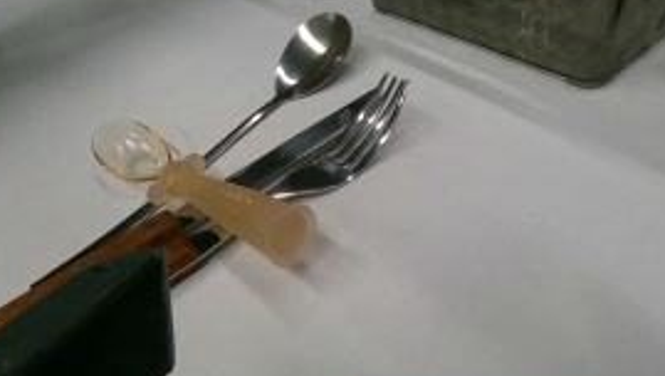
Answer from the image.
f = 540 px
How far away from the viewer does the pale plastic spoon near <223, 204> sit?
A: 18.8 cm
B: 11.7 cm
A

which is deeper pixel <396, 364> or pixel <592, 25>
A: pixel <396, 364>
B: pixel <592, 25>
B

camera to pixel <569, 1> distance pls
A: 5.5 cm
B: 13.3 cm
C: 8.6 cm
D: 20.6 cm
D

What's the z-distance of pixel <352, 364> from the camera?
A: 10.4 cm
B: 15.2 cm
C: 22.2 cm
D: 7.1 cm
B

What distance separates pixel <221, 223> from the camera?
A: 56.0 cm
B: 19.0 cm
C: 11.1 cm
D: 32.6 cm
B

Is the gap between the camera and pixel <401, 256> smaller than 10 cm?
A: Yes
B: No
B

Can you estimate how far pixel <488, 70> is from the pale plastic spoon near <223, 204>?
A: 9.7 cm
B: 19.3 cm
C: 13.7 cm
C

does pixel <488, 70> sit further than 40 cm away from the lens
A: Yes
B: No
B

